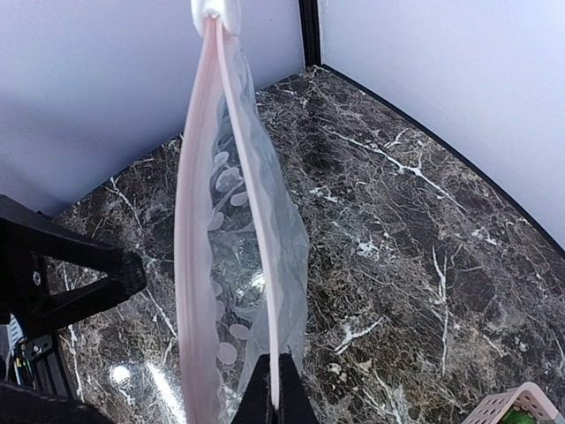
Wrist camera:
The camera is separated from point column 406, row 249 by 377 mm.
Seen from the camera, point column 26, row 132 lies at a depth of 401 mm.
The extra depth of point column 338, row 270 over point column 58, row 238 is 284 mm.
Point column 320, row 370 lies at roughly 312 mm from the camera.
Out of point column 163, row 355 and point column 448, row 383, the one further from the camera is point column 163, row 355.
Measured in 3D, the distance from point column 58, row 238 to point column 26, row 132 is 501 mm.
